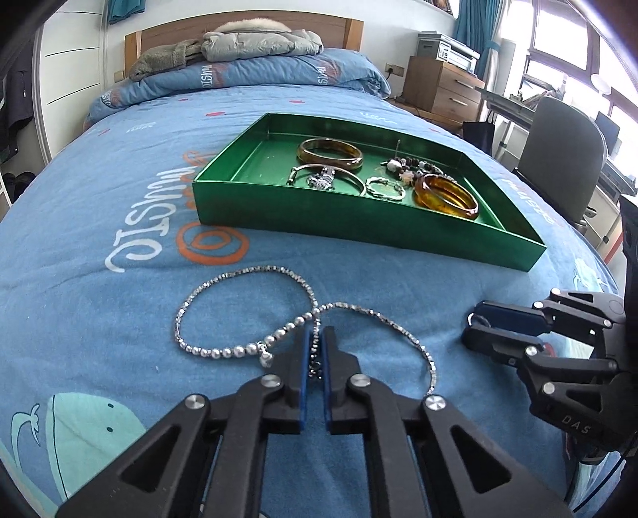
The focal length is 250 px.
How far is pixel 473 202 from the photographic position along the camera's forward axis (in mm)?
216

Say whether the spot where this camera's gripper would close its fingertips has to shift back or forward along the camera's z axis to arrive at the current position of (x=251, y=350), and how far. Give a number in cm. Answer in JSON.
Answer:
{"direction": "back", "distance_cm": 2.2}

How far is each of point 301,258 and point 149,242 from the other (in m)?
0.109

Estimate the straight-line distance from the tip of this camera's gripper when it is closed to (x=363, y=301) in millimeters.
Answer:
31

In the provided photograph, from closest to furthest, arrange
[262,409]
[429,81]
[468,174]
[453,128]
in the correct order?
[262,409], [468,174], [429,81], [453,128]

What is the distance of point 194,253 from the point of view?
0.465 ft

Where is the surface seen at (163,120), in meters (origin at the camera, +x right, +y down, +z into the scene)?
(-0.345, -0.335, 0.399)

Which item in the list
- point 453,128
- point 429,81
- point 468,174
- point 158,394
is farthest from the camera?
point 453,128

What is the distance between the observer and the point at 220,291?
0.420ft

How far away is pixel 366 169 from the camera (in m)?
0.249

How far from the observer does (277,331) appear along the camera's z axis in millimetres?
117

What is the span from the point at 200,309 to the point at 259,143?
0.754 feet

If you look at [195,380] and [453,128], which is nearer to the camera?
[195,380]

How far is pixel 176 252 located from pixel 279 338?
3.50 inches

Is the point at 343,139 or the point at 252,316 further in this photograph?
the point at 343,139

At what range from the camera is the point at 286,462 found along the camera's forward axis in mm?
79

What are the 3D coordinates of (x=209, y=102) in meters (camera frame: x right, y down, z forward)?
(-0.296, -0.465, 0.522)

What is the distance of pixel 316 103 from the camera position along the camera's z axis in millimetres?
569

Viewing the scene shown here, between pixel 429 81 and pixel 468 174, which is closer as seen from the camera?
pixel 468 174

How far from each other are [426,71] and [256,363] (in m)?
1.975

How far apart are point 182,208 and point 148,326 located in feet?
0.336

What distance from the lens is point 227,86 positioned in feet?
2.702

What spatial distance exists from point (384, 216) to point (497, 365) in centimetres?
12.0

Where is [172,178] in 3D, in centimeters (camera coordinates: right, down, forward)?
(-14.5, -9.1, 20.5)

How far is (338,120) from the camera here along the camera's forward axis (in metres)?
0.289

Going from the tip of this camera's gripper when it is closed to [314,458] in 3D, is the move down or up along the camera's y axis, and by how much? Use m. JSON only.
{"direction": "down", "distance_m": 0.046}

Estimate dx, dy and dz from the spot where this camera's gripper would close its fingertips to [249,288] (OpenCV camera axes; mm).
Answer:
(-37, -24, 1)
